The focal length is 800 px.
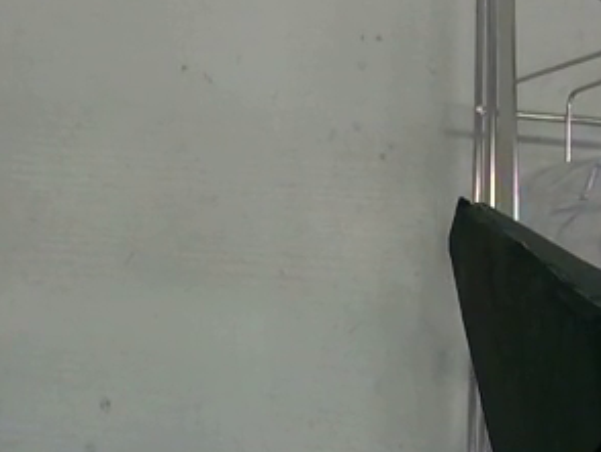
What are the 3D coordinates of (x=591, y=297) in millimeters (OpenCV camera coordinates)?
(36, 8, 101)

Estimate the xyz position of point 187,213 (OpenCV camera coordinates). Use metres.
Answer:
(-0.052, -0.006, 0.360)

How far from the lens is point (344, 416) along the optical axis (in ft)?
1.171

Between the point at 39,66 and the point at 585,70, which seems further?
the point at 585,70

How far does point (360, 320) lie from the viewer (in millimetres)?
363

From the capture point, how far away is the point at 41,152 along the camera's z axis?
356 mm

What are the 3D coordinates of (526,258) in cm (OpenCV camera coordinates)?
(3.3, 0.4, 12.0)

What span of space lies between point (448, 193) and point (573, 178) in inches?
3.42

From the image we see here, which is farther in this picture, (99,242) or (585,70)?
(585,70)

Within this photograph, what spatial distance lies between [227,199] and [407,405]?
0.392 feet

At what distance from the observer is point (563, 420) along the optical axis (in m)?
0.106

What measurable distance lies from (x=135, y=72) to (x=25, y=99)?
2.06 inches

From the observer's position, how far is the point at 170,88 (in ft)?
1.200

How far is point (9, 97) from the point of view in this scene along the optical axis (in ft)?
1.171

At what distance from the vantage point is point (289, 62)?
1.226 ft

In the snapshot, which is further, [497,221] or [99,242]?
[99,242]

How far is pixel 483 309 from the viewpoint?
13.7cm

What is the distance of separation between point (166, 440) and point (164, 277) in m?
0.068

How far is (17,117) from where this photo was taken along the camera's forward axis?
1.168 feet

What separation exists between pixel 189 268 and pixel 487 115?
0.146 meters

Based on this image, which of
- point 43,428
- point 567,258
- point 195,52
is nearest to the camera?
point 567,258

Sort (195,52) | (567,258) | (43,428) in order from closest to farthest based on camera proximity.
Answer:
(567,258)
(43,428)
(195,52)

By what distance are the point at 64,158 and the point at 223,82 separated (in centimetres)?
8.1
